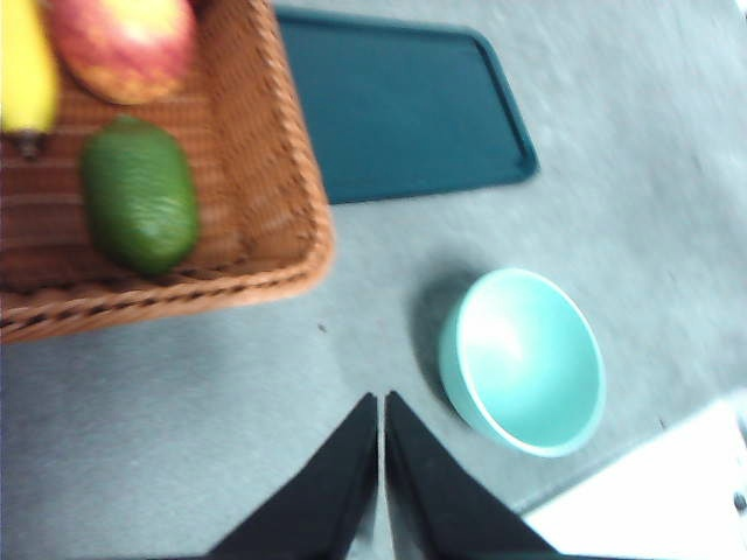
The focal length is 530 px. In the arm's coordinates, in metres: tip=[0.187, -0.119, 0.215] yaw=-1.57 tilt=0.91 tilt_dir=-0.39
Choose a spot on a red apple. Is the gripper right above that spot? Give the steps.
Red apple: at (123, 46)
Going straight down, the gripper lands at: (223, 487)
Offset right in the image ≈ -0.091 m
Offset up in the image ≈ 0.199 m
Image right, in the arm's axes = (cos(yaw), sin(yaw)) = (cos(-1.57), sin(-1.57)) = (0.001, -1.000)
Image up, in the arm's axes = (-sin(yaw), cos(yaw)) = (1.000, 0.001)
Move = offset right * image right + offset up * image up = -0.091 * (0.001, -1.000) + 0.199 * (1.000, 0.001) = (0.199, 0.091) m
Target = tip + move = (0.187, -0.119) + (0.199, 0.091) = (0.386, -0.028) m
Distance to move = sqrt(0.199^2 + 0.091^2) = 0.219 m
Lined up (within 0.02 m)? 0.219 >= 0.02, so no
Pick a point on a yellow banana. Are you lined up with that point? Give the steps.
Yellow banana: at (26, 69)
Going straight down, the gripper lands at: (223, 487)
Offset right in the image ≈ -0.131 m
Offset up in the image ≈ 0.180 m
Image right, in the arm's axes = (cos(yaw), sin(yaw)) = (cos(-1.57), sin(-1.57)) = (0.001, -1.000)
Image up, in the arm's axes = (-sin(yaw), cos(yaw)) = (1.000, 0.001)
Move = offset right * image right + offset up * image up = -0.131 * (0.001, -1.000) + 0.180 * (1.000, 0.001) = (0.180, 0.131) m
Target = tip + move = (0.187, -0.119) + (0.180, 0.131) = (0.367, 0.012) m
Distance to move = sqrt(0.180^2 + 0.131^2) = 0.223 m
Lined up (within 0.02 m)? 0.223 >= 0.02, so no
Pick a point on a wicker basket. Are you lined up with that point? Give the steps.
Wicker basket: at (274, 175)
Going straight down, the gripper lands at: (223, 487)
Offset right in the image ≈ -0.002 m
Offset up in the image ≈ 0.167 m
Image right, in the arm's axes = (cos(yaw), sin(yaw)) = (cos(-1.57), sin(-1.57)) = (0.001, -1.000)
Image up, in the arm's axes = (-sin(yaw), cos(yaw)) = (1.000, 0.001)
Move = offset right * image right + offset up * image up = -0.002 * (0.001, -1.000) + 0.167 * (1.000, 0.001) = (0.167, 0.002) m
Target = tip + move = (0.187, -0.119) + (0.167, 0.002) = (0.354, -0.117) m
Distance to move = sqrt(0.167^2 + 0.002^2) = 0.167 m
Lined up (within 0.02 m)? 0.167 >= 0.02, so no
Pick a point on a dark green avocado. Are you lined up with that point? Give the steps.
Dark green avocado: at (141, 195)
Going straight down, the gripper lands at: (223, 487)
Offset right in the image ≈ -0.067 m
Offset up in the image ≈ 0.120 m
Image right, in the arm's axes = (cos(yaw), sin(yaw)) = (cos(-1.57), sin(-1.57)) = (0.001, -1.000)
Image up, in the arm's axes = (-sin(yaw), cos(yaw)) = (1.000, 0.001)
Move = offset right * image right + offset up * image up = -0.067 * (0.001, -1.000) + 0.120 * (1.000, 0.001) = (0.120, 0.067) m
Target = tip + move = (0.187, -0.119) + (0.120, 0.067) = (0.307, -0.052) m
Distance to move = sqrt(0.120^2 + 0.067^2) = 0.137 m
Lined up (within 0.02 m)? 0.137 >= 0.02, so no
